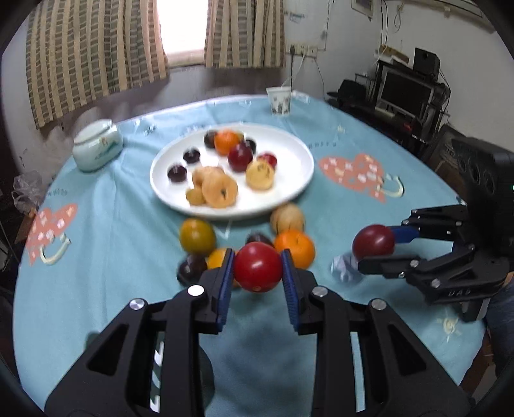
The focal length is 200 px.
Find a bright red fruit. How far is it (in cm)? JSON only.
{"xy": [257, 267], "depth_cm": 10.5}
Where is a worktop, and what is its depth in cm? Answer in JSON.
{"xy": [96, 257], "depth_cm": 18.3}
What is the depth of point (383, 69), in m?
1.054
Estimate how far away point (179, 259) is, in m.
0.198
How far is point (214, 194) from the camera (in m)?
0.230
